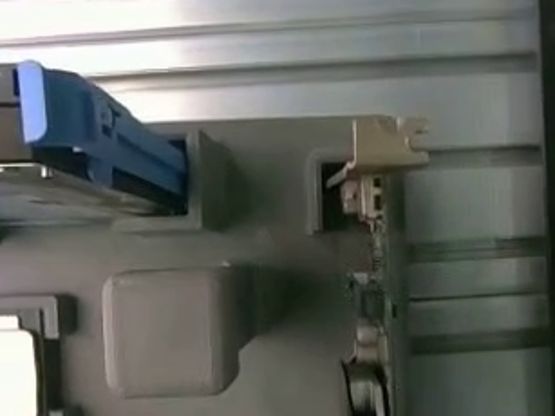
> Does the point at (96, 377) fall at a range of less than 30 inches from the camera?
yep
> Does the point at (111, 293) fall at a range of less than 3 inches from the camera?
nope
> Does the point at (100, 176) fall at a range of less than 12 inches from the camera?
yep
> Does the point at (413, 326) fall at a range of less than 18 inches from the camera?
yep
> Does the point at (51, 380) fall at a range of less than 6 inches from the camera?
nope
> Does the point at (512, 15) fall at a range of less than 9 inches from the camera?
nope
